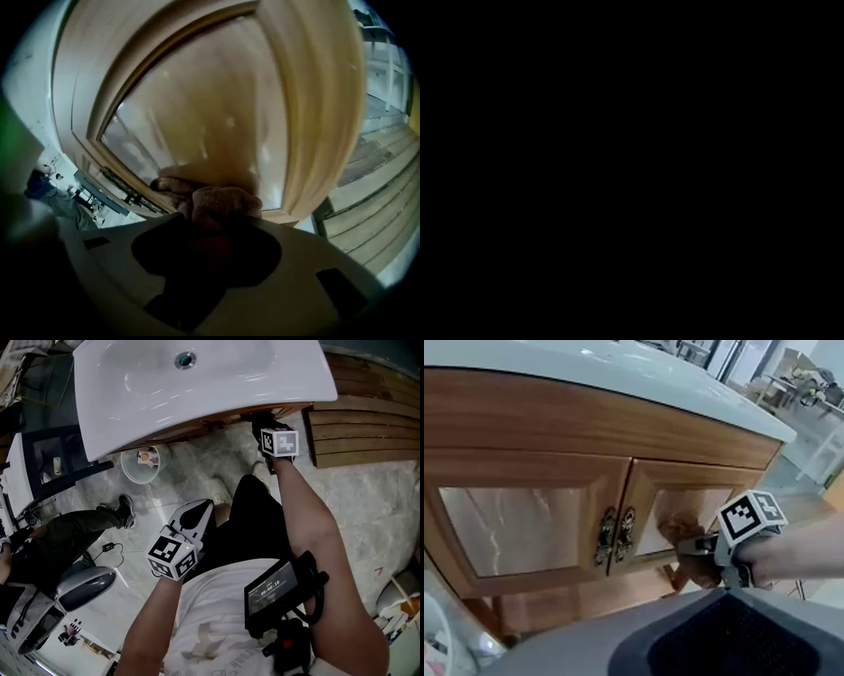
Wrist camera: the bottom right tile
- Tell me if the handles at (624, 533) is nearer to the camera than 80cm. Format: JSON
- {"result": true}
- Is point (657, 340) more in the foreground than the wooden sink cabinet at (541, 500)? Format: JSON
- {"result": false}
- Compare the depth of point (545, 408) and the cloth at (698, 569). Which is farther? Format: JSON
- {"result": "cloth at (698, 569)"}
- What's the depth to point (789, 428) in centimetres? A rough figure will do. Format: JSON
- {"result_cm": 30}
